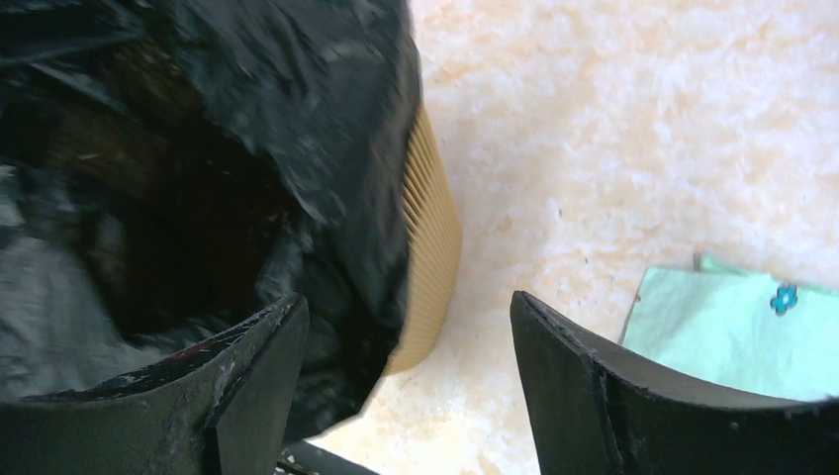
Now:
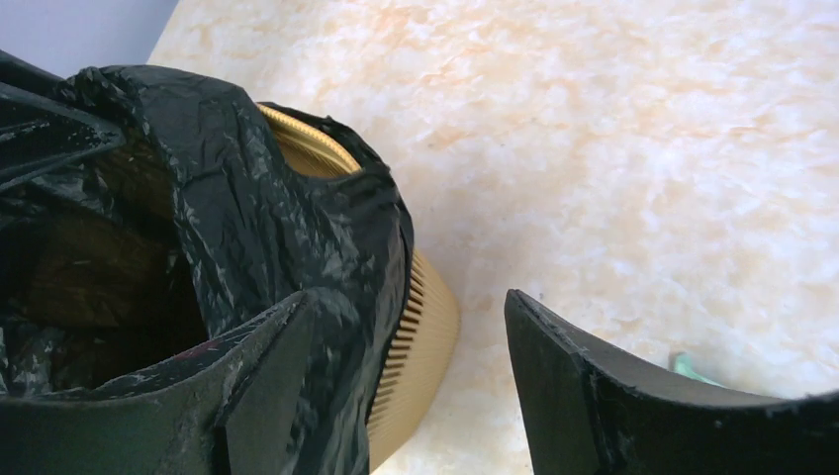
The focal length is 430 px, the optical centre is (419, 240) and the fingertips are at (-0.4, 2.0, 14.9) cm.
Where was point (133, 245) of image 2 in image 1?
[137, 142]
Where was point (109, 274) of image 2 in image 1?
[115, 174]
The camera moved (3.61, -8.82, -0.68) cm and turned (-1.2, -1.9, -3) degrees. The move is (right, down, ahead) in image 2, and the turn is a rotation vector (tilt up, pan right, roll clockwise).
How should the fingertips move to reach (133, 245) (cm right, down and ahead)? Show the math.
Match in image 1: (137, 142)
Lens distortion: small
Corrected for the turn = (137, 142) rotated by (1.2, 1.9, 3) degrees = (161, 121)
Shift in y = 121 - 245 = -124 px
Pixels from centre = 121 - 240 = -119 px
Depth = (focal length · move down - pixels from centre · move ahead) / shift = (430 · (-8.82) - (-119) · (-0.68)) / (-124) = (-3792.6 - 80.92) / (-124) = -3873.52 / (-124) = 31.2 cm
Right of the camera ≈ -21.1 cm
Down from the camera ≈ 0.4 cm
Offset = (right, down, depth) - fingertips = (-21.1, 0.4, 31.2) - (-0.4, 2.0, 14.9) = (-20.7, -1.6, 16.3) cm
Between the fingers? no
